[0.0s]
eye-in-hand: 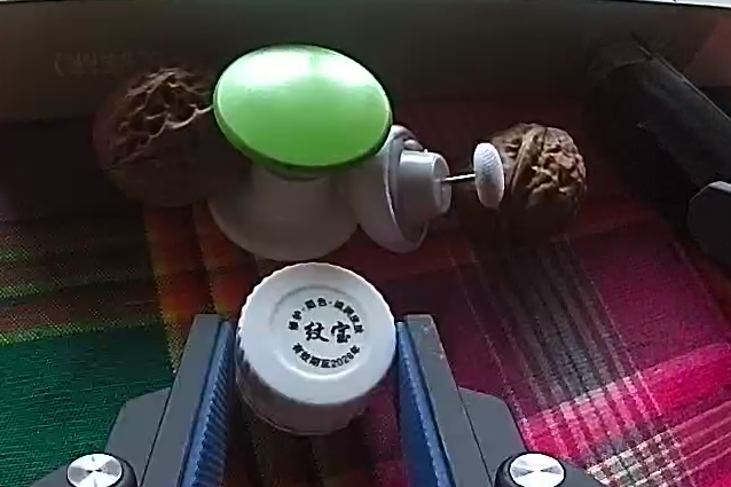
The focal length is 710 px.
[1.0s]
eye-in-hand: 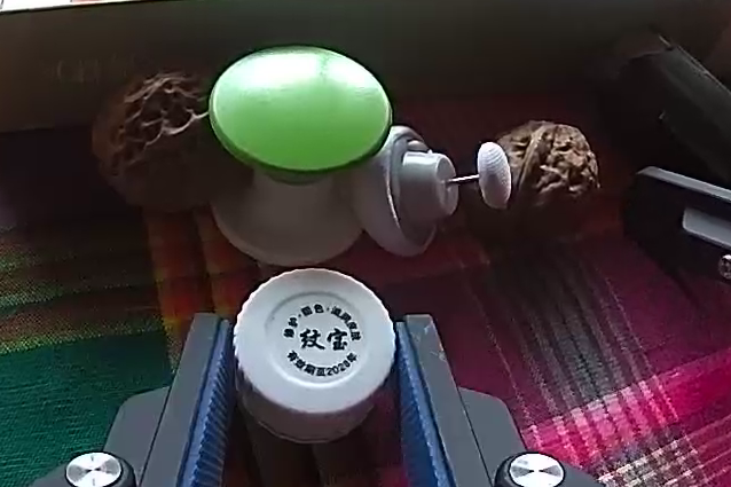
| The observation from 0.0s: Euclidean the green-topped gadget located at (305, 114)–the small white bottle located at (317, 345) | 4.2 centimeters. |
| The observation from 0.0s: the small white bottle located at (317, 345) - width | 2.5 centimeters. |
